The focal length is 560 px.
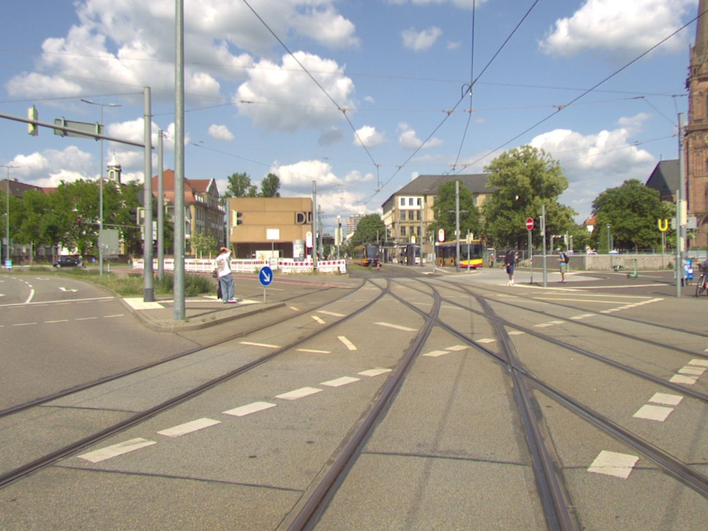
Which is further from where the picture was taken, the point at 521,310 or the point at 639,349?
the point at 521,310

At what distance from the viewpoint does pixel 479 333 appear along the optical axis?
439 inches

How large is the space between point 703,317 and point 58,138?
1925 centimetres

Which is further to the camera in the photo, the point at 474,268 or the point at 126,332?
the point at 474,268

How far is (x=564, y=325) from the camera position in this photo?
12118 mm

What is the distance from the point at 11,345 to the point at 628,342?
11317 mm

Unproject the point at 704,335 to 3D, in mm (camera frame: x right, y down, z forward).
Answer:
(6690, 1286, 10681)

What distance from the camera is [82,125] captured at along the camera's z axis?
18.3 m

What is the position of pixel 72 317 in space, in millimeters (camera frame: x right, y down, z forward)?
(-7948, 1438, 15852)

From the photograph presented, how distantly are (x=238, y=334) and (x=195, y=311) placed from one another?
4.49 meters

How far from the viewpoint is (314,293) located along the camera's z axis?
1022 inches

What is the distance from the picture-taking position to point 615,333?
10.9 metres

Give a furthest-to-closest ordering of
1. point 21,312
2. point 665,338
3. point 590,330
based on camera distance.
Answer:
point 21,312
point 590,330
point 665,338

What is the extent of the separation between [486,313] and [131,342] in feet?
29.3

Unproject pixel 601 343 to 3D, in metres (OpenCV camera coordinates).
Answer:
(4.22, 1.28, 9.55)

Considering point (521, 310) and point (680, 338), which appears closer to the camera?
point (680, 338)

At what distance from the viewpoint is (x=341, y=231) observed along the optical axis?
46702 millimetres

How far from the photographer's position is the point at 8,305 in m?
21.6

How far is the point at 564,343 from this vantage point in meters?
9.66

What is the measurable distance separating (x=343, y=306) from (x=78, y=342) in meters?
8.51

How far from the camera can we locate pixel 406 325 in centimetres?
1248

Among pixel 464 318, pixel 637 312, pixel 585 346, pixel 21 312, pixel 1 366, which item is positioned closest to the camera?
pixel 1 366

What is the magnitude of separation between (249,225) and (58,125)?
42273 mm
